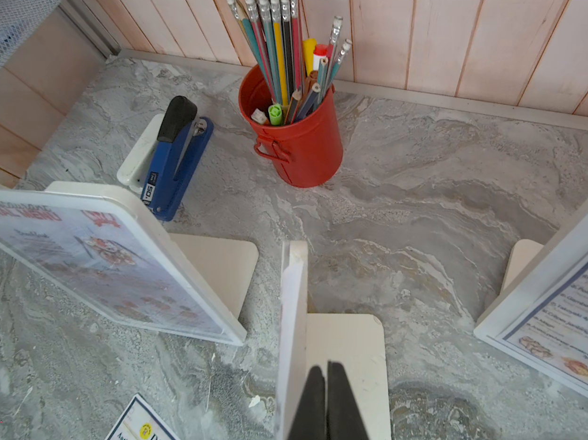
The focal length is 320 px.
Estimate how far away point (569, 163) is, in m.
0.36
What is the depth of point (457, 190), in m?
0.37
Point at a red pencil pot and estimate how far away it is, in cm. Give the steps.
Pixel: (304, 150)
Edge pixels: (254, 131), (336, 118)
Apparent span = √((336 − 254)² + (131 − 118)²) = 83 px
True span ≈ 8.6 cm
Depth = focal length × true span ÷ apparent span = 320 × 8.6 ÷ 83 = 33.2 cm
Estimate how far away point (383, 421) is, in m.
0.29
